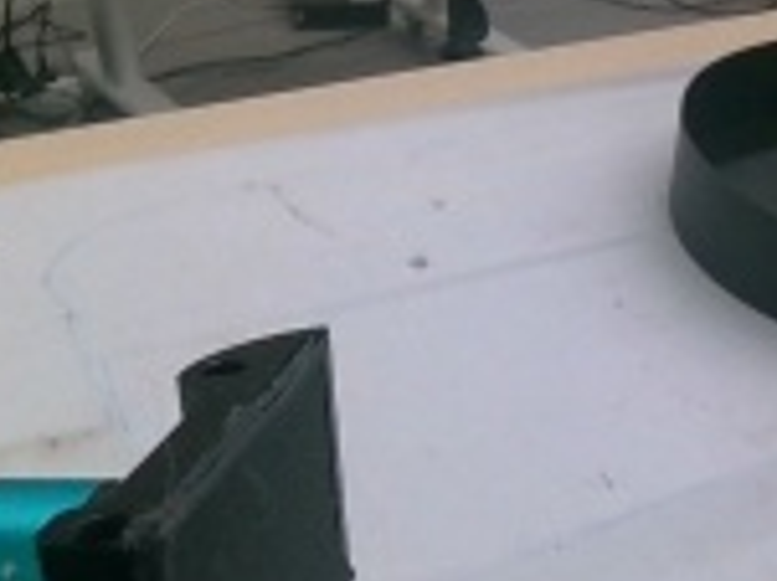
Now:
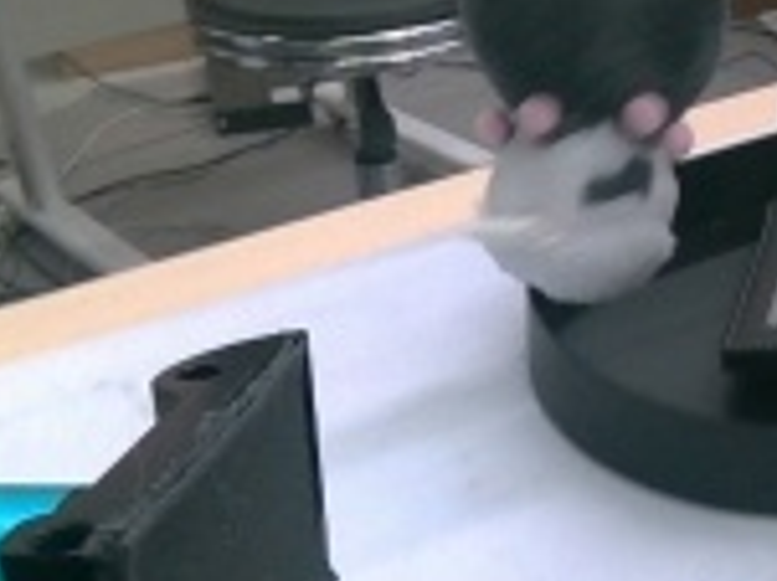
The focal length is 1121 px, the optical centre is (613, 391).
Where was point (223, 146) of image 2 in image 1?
[299, 40]
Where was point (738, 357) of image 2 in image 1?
out of view
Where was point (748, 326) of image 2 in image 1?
out of view
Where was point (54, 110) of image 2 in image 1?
out of view
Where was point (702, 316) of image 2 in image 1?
out of view
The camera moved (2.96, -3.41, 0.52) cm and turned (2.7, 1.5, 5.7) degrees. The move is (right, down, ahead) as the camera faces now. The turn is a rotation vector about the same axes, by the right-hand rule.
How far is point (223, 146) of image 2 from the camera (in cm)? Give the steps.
Same point in image 1: (299, 40)
Lens distortion: small
With the camera's turn undone = (299, 40) rotated by (-2.7, -1.5, -5.7) degrees = (241, 129)
Shift in x = 241 − 223 = 18 px
Pixels from centre = 241 − 613 = -372 px
Depth = (focal length × move right − pixels from centre × move ahead) ÷ shift = (1121 × 2.96 − (-372) × 0.52) ÷ 18 = (3318.16 − (-193.44)) ÷ 18 = 3511.6 ÷ 18 = 195.1 cm
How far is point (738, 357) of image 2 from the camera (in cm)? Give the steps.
Same point in image 1: out of view, so can't triangulate
Depth by eye ≈ 31.7 cm
